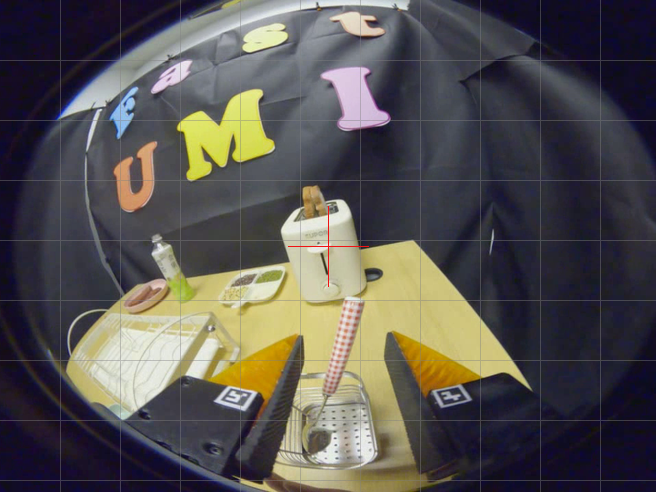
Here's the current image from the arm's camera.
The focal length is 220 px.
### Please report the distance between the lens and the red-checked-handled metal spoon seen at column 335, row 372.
12.7 cm.

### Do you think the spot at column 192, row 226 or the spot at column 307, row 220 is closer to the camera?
The spot at column 307, row 220.

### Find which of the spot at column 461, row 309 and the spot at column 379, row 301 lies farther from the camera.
The spot at column 379, row 301.

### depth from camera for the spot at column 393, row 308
34.0 cm.

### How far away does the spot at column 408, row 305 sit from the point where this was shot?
33.6 cm.

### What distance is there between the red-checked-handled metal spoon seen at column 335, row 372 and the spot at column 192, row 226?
77.2 cm.

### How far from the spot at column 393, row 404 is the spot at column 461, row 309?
20.1 cm.

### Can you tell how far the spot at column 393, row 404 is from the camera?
16.6 cm.

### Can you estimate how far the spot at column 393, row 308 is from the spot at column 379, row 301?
3.7 cm.

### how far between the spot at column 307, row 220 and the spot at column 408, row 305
23.5 cm.

